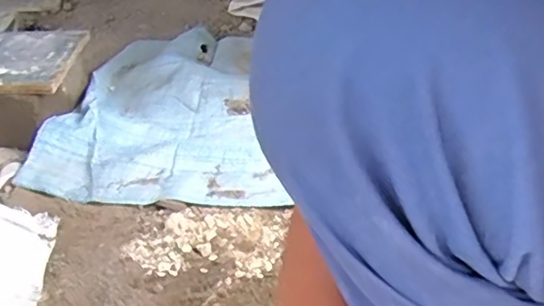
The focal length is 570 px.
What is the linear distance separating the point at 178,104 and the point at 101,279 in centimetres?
42.0

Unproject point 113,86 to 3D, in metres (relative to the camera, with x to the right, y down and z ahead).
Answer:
(-0.312, -0.130, 1.097)

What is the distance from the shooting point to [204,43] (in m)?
1.274

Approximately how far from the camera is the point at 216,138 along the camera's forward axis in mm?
939

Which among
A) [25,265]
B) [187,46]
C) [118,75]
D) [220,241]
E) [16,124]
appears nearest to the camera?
[25,265]

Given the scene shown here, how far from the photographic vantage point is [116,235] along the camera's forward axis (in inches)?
30.31

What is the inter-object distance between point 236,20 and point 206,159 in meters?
0.626

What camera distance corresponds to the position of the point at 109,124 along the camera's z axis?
95.6cm

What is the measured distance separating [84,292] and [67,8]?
3.655 ft

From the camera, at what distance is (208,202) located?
82.1 cm

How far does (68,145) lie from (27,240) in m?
0.208

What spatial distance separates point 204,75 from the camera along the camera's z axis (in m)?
1.119

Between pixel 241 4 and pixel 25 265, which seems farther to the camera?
pixel 241 4

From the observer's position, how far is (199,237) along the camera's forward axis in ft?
2.478

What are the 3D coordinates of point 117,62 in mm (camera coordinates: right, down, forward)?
(-329, -192, 1187)

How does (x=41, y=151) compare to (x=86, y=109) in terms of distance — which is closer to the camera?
(x=41, y=151)

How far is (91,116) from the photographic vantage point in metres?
0.942

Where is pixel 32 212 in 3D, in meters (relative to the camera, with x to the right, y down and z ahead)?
(-0.333, 0.084, 0.777)

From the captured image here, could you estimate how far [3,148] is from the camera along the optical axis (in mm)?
922

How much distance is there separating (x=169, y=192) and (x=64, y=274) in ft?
0.635

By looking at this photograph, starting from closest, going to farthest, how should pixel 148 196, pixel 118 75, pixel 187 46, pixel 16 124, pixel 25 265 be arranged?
pixel 25 265
pixel 148 196
pixel 16 124
pixel 118 75
pixel 187 46

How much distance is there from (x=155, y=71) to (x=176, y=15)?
395 millimetres

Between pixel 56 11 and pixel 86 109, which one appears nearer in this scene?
pixel 86 109
